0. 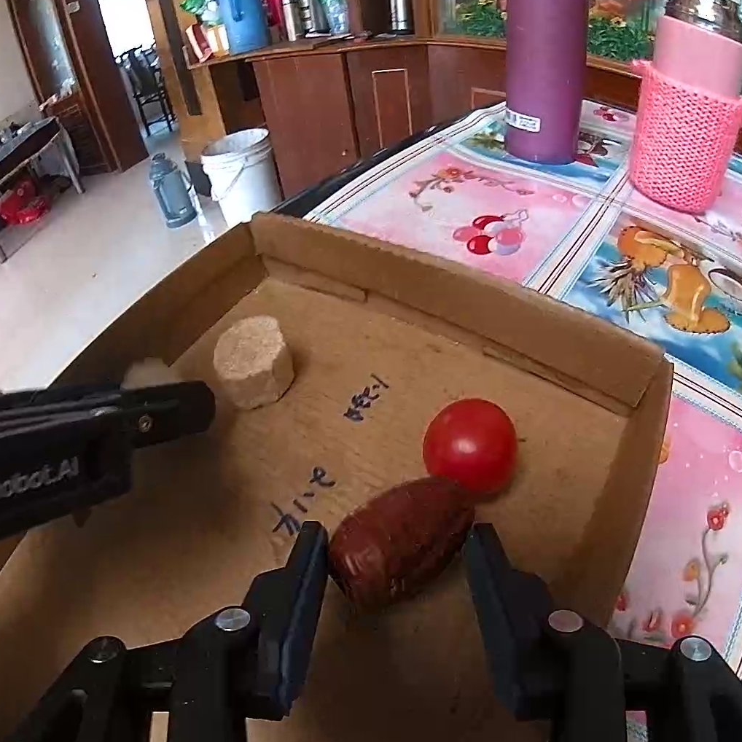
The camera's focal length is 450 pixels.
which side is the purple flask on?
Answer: right
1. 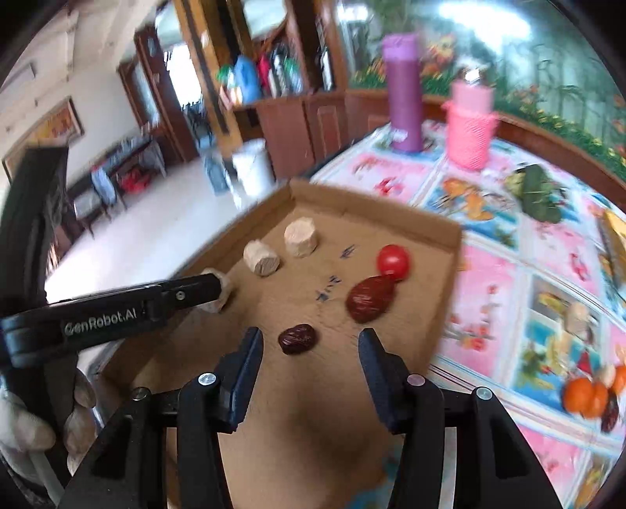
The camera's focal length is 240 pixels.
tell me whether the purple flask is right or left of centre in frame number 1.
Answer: right
